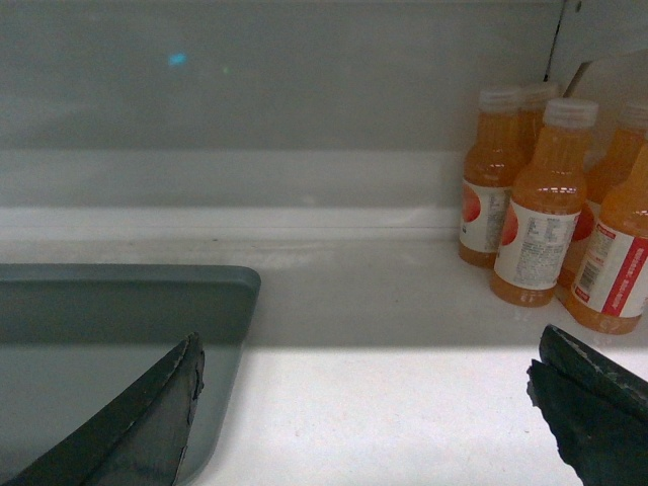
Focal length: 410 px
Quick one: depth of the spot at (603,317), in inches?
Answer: That's 14.7 inches.
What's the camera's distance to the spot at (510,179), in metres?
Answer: Maybe 0.409 metres.
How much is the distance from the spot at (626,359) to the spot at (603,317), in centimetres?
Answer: roughly 4.0 centimetres
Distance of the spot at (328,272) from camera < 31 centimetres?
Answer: No
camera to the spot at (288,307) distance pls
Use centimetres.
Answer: Depth: 40.9 centimetres.
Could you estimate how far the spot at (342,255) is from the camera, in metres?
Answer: I'd say 0.497 metres.
